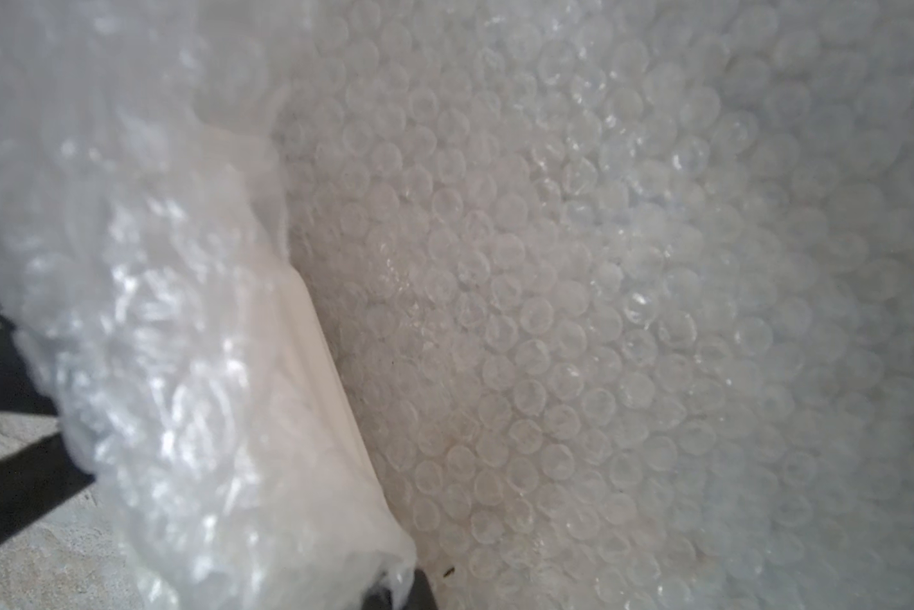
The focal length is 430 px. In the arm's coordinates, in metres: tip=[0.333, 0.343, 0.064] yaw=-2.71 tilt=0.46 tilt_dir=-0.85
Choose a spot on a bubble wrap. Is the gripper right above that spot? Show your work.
Bubble wrap: at (661, 171)
Going straight down, the gripper lands at: (419, 501)
Gap right in the image ≈ 0.070 m
Gap up in the image ≈ 0.095 m
Image right, in the arm's axes = (cos(yaw), sin(yaw)) = (cos(-2.71), sin(-2.71)) = (-0.908, -0.418)
Image up, in the arm's axes = (-sin(yaw), cos(yaw)) = (0.418, -0.908)
Move = gap right * image right + gap up * image up = 0.070 * (-0.908, -0.418) + 0.095 * (0.418, -0.908) = (-0.024, -0.116) m
Goal = tip + move = (0.333, 0.343) + (-0.024, -0.116) = (0.309, 0.227) m
Distance to move = sqrt((-0.024)^2 + (-0.116)^2) = 0.118 m
Lined up (within 0.02 m)? 0.118 >= 0.02, so no
